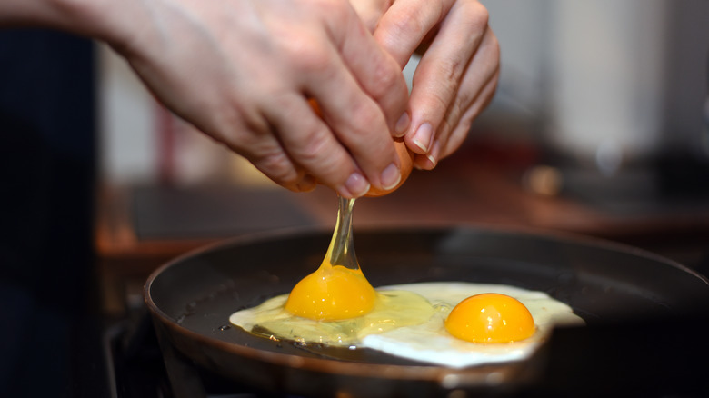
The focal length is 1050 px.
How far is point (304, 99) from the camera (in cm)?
38.7
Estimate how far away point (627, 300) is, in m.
0.48
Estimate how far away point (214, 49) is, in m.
0.38
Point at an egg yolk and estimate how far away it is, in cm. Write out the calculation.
Pixel: (332, 294)
Edges: (288, 299), (374, 290)
Apparent span = sqrt((374 - 288)**2 + (299 - 290)**2) = 86 px
Physical span ~ 3.8 cm
Depth = focal length * physical span / apparent span = 1050 * 3.8 / 86 = 46.4 cm
